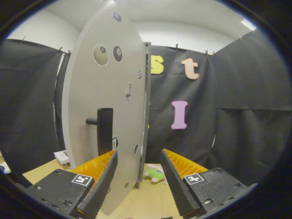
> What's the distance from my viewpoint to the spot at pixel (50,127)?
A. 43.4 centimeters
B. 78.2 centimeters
B
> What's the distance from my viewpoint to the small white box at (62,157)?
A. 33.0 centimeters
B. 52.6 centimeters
B
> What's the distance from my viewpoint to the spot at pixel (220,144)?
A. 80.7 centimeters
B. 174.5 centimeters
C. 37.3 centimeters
A
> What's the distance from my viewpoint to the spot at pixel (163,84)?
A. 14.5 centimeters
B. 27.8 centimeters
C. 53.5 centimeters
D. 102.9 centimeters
D
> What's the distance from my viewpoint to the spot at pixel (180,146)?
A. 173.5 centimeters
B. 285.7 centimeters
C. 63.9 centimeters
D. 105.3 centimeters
D
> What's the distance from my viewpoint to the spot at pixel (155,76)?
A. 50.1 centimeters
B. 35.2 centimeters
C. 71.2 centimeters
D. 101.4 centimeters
D
